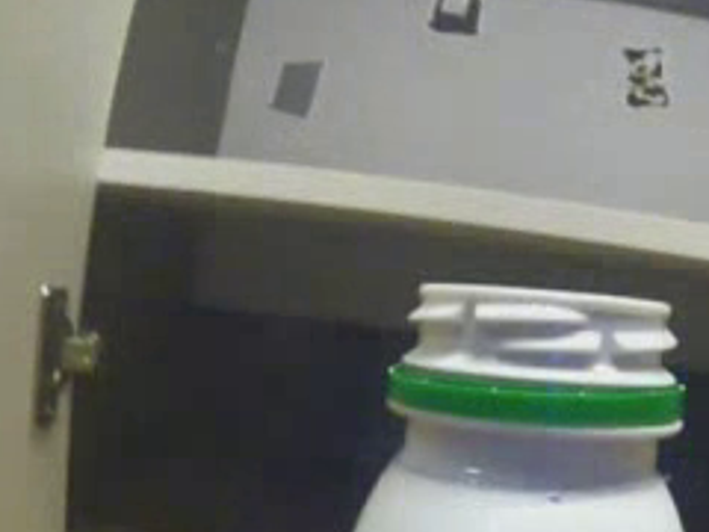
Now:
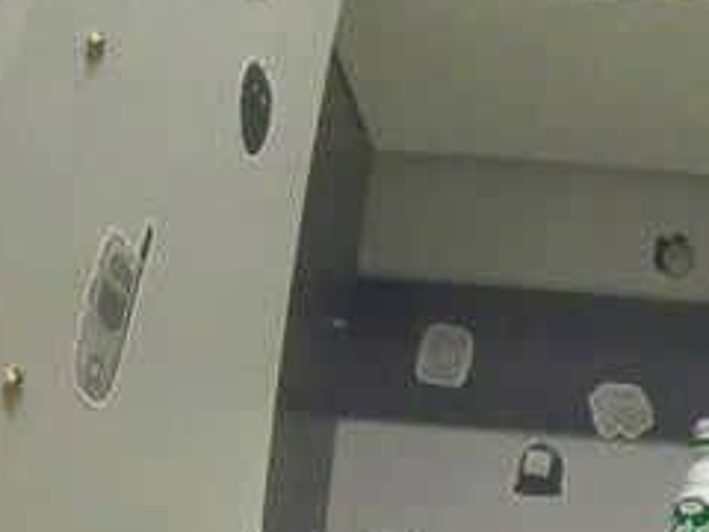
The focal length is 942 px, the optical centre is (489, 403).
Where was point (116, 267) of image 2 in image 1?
out of view
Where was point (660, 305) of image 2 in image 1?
out of view
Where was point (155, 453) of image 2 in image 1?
out of view
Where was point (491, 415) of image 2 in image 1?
out of view
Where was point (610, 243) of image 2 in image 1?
out of view
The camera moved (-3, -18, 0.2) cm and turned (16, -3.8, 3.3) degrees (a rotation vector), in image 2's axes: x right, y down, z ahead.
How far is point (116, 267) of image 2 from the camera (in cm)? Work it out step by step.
Match in image 1: out of view, so can't triangulate
Depth by eye ≈ 24.9 cm
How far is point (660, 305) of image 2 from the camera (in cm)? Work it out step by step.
Match in image 1: out of view, so can't triangulate
Depth by eye ≈ 72.3 cm
